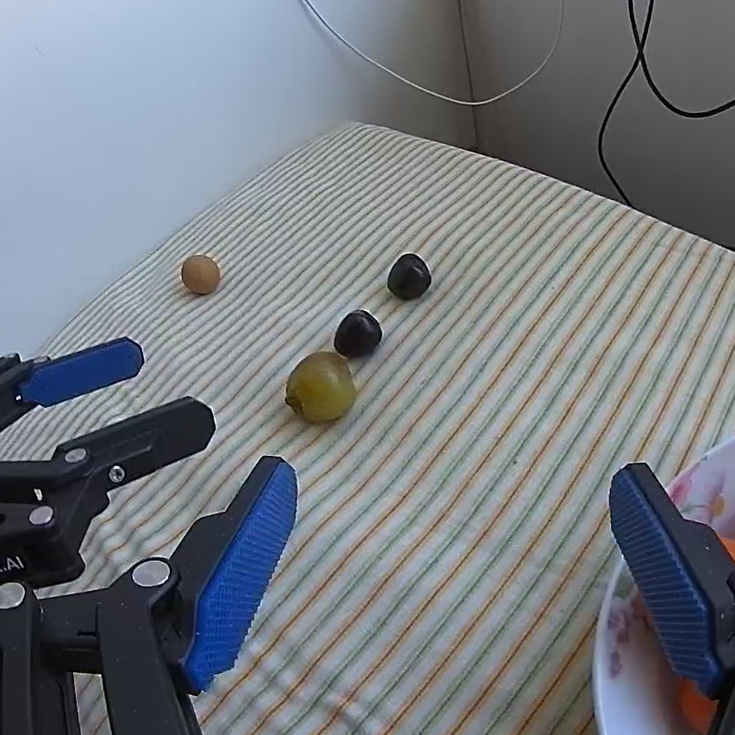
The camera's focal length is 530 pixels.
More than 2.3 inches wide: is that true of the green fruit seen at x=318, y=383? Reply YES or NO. NO
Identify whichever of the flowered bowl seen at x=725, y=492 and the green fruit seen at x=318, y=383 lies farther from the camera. green fruit
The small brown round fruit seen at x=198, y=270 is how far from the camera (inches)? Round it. 12
